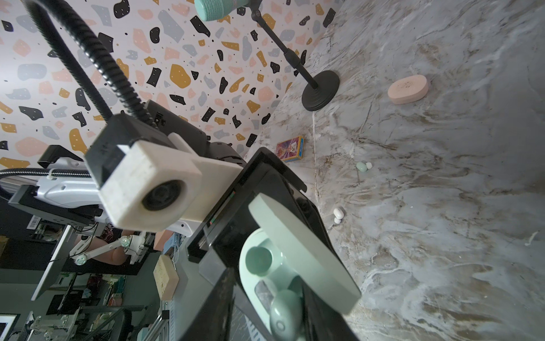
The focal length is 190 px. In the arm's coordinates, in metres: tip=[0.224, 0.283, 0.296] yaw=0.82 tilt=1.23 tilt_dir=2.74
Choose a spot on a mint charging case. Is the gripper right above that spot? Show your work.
Mint charging case: at (301, 253)
Spot straight below the gripper: (282, 280)
Gap right in the picture ≈ 0.032 m
Gap up in the picture ≈ 0.002 m
Picture right, in the arm's axes = (cos(yaw), sin(yaw)) = (cos(0.82), sin(0.82)) = (0.682, 0.731)
Picture up, in the arm's axes = (-sin(yaw), cos(yaw)) = (-0.731, 0.682)
Move = gap right · picture right + gap up · picture up = 0.032 · (0.682, 0.731) + 0.002 · (-0.731, 0.682) = (0.020, 0.025) m
New position = tip + move = (0.224, 0.283) + (0.020, 0.025) = (0.244, 0.308) m
Distance to move = √(0.020² + 0.025²) = 0.032 m
Lined up (within 0.02 m)? 0.032 ≥ 0.02, so no
